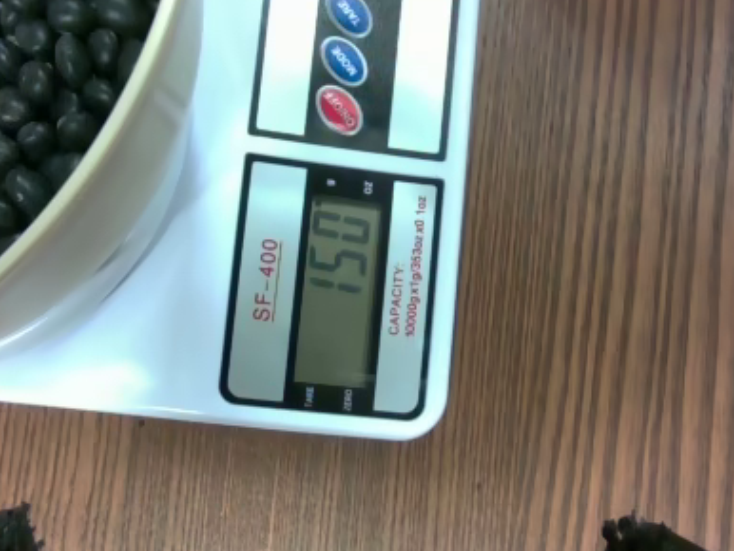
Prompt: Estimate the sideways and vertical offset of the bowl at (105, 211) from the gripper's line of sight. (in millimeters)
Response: I'd say 37 millimetres left and 45 millimetres up.

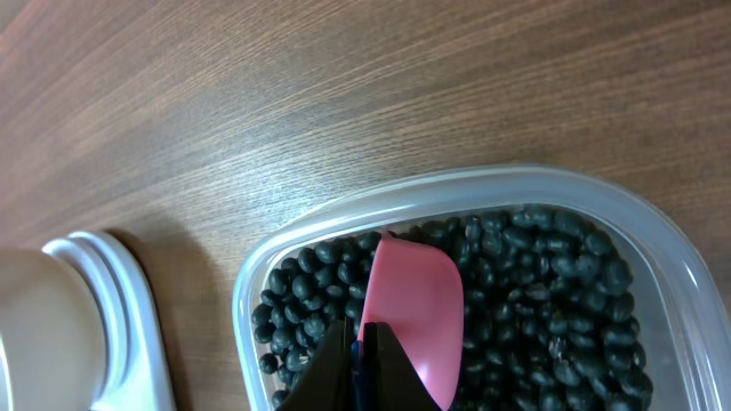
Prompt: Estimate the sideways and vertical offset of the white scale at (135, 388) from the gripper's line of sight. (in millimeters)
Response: I'd say 184 millimetres left and 188 millimetres down.

